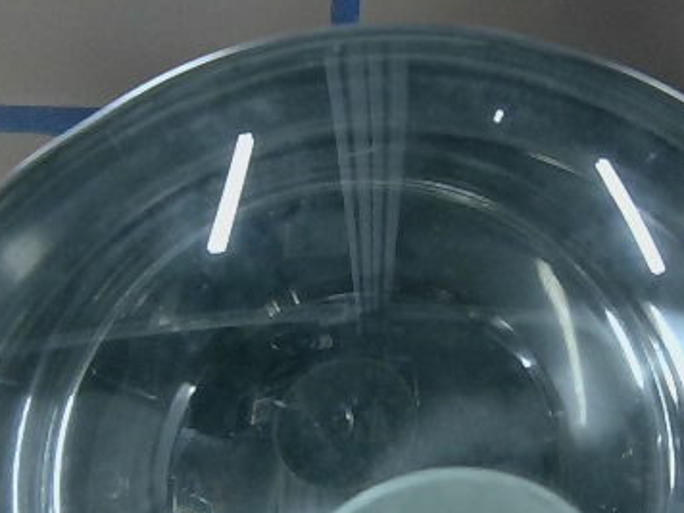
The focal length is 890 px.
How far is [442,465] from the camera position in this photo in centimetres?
27.4

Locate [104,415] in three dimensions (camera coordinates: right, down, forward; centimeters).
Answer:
(-6.4, 4.3, 24.1)

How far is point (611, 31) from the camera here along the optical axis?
1.080 feet

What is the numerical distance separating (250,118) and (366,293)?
0.071 metres

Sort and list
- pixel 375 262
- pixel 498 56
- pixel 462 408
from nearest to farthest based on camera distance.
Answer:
pixel 498 56
pixel 375 262
pixel 462 408

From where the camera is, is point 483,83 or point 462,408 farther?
point 462,408

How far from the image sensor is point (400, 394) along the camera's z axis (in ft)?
0.903

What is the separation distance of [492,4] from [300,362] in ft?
0.495

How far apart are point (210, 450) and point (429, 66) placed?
128 millimetres

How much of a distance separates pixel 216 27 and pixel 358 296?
0.117 metres

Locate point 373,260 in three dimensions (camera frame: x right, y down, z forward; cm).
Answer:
(0.9, 0.1, 25.1)

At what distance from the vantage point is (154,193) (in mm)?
209

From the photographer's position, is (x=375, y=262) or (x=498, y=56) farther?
(x=375, y=262)

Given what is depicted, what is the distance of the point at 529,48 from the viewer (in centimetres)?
20.4

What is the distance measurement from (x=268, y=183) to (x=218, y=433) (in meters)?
0.082

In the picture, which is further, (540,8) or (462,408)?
(540,8)

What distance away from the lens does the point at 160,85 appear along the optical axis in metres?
0.194

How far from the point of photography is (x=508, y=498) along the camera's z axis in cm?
17.7

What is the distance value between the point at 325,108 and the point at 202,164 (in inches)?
1.24

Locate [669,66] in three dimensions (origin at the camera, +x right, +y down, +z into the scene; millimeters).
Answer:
(122, -70, 332)

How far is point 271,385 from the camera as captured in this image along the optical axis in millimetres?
265

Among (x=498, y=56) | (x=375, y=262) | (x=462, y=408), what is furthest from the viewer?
(x=462, y=408)

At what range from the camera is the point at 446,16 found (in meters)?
0.323
